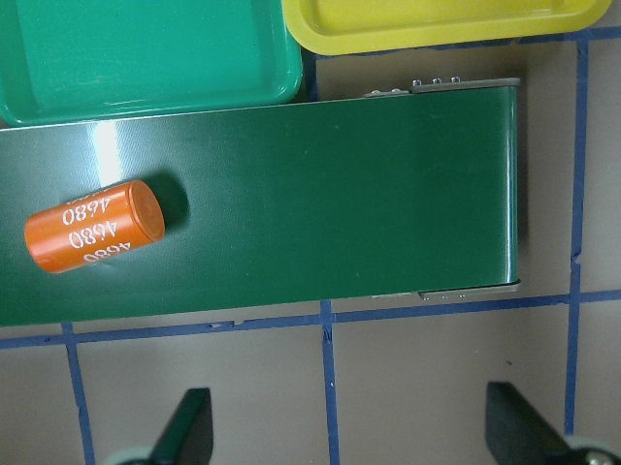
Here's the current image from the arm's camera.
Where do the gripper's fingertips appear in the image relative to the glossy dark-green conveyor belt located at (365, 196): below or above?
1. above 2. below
2
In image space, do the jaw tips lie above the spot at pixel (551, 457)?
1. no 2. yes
2
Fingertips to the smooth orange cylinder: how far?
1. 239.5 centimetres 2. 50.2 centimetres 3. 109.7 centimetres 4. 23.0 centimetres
4
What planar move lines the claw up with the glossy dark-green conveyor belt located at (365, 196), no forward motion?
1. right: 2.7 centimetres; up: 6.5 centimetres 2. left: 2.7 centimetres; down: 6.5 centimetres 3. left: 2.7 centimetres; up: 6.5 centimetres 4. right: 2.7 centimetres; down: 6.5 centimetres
1
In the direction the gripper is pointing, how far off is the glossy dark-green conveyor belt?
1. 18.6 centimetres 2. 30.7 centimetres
1
